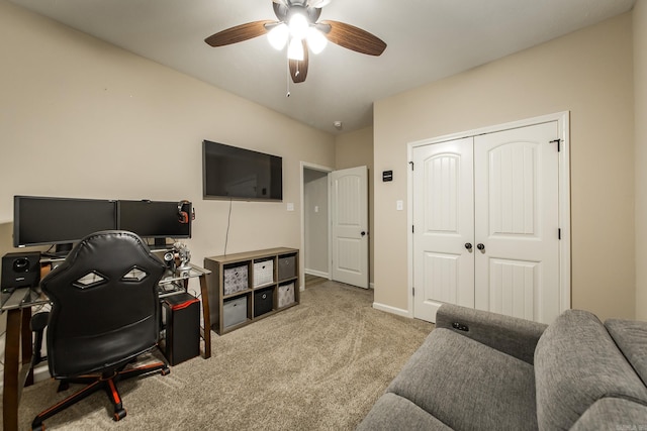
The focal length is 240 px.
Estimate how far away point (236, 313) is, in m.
2.609
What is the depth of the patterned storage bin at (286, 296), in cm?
315.8
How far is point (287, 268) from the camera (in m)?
3.164
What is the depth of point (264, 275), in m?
2.895
